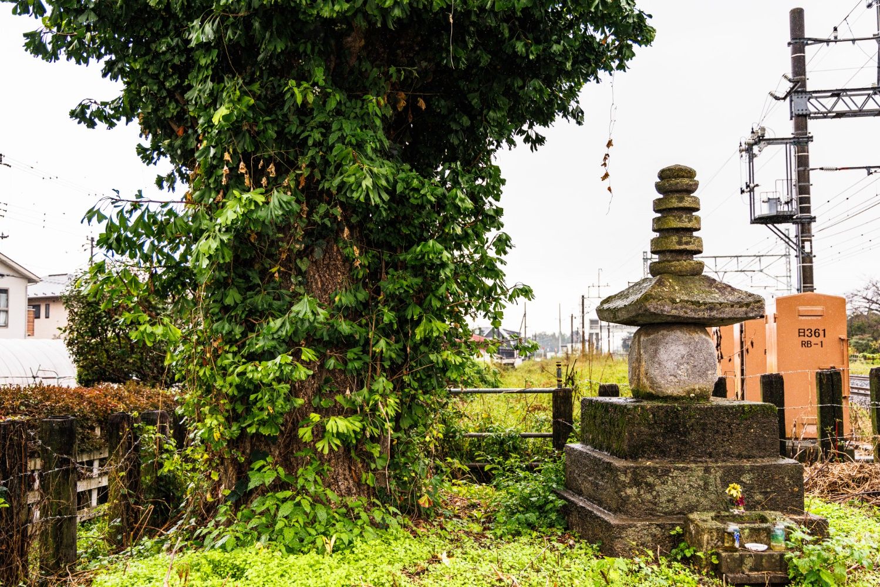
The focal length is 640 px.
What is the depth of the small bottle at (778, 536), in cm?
429.7
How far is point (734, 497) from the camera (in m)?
4.680
